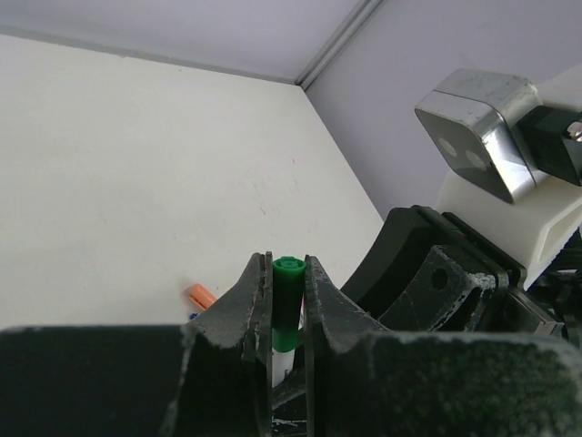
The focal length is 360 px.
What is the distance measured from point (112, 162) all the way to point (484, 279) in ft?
1.36

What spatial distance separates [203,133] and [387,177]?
0.40 meters

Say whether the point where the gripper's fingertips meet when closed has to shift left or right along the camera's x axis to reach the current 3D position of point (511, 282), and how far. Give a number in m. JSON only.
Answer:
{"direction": "right", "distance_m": 0.075}

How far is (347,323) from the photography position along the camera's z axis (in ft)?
0.26

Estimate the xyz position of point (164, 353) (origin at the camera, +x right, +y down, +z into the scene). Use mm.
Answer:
(-13, 14, 37)

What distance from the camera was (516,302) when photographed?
11.6 cm

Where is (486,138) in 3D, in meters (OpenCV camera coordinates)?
(0.060, -0.026, 0.108)

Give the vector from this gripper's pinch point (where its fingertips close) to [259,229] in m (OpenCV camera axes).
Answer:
(-0.045, -0.007, 0.354)

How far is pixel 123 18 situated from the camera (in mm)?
491

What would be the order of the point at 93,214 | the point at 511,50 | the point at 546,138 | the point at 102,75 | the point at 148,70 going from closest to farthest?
the point at 546,138, the point at 93,214, the point at 102,75, the point at 148,70, the point at 511,50

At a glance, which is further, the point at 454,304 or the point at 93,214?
the point at 93,214

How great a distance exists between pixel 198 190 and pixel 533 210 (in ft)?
1.34

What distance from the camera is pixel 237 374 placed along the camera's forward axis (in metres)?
0.06

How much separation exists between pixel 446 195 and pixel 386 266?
0.04 m

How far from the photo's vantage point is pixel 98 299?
1.094 feet

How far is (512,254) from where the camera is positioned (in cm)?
12.7

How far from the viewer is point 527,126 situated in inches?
4.08

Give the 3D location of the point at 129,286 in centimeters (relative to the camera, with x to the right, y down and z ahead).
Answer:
(-16.3, 6.4, 35.6)

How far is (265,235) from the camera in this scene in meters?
0.51

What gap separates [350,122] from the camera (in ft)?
2.59

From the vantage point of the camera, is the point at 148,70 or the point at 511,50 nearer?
the point at 148,70

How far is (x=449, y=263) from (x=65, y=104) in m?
0.46

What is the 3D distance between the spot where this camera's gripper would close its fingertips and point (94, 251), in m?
0.28

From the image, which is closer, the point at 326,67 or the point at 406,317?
the point at 406,317

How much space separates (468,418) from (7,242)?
0.39 metres

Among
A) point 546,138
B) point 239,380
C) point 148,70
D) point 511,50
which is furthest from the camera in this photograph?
point 511,50

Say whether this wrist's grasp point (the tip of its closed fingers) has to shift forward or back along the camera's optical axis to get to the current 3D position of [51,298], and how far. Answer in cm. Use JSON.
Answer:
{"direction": "forward", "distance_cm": 16.1}
